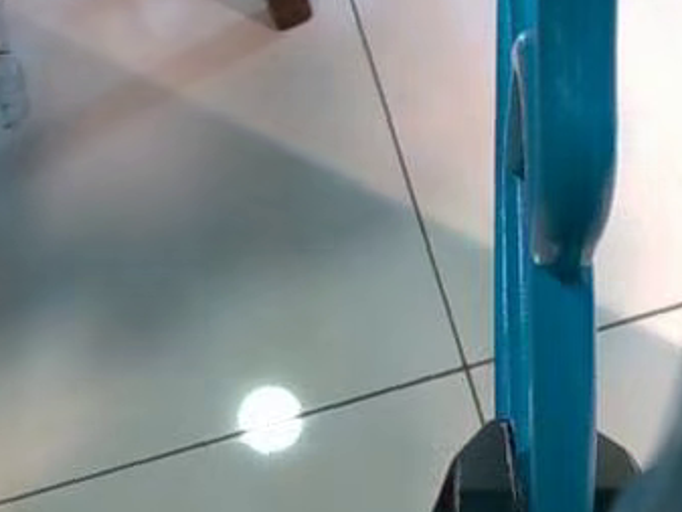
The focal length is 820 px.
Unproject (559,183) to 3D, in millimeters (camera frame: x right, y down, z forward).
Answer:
(18, -6, 65)

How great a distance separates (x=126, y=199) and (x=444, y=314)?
368 millimetres

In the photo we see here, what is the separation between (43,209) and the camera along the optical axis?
0.947 m

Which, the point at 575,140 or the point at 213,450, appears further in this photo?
the point at 213,450

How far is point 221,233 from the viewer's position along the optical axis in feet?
2.952

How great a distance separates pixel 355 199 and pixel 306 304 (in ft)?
0.410

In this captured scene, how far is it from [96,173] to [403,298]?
0.369 metres

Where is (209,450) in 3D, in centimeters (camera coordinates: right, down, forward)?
(-12.7, 19.0, 81.3)

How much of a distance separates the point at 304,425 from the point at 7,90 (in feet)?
1.729

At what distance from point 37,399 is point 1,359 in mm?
62

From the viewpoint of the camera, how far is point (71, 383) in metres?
0.870

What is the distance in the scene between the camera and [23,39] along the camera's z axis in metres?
1.036

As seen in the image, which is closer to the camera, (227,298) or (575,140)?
(575,140)

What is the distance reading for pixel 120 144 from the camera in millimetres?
959

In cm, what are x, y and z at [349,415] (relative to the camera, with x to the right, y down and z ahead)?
(0.8, 15.5, 79.8)

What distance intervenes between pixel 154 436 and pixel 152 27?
47.6 cm

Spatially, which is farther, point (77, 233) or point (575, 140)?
point (77, 233)

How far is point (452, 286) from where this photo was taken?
2.722 ft

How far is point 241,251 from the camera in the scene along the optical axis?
34.97 inches

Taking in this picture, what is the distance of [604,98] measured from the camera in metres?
0.064

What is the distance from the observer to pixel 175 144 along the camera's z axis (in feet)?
3.109
